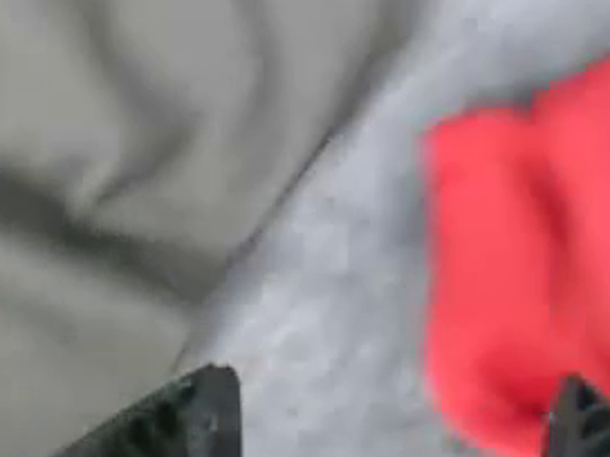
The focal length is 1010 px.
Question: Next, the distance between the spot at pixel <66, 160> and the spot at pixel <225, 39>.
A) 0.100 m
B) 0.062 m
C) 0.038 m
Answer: C)

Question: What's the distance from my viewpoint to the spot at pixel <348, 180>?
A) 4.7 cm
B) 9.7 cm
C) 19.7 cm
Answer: C)

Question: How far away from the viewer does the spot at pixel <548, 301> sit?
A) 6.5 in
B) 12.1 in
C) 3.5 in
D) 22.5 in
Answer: A)

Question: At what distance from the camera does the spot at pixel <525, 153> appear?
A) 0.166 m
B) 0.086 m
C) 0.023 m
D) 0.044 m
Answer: A)

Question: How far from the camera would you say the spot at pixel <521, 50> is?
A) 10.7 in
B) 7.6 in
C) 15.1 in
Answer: B)

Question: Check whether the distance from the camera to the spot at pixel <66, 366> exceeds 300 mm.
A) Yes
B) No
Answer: B)

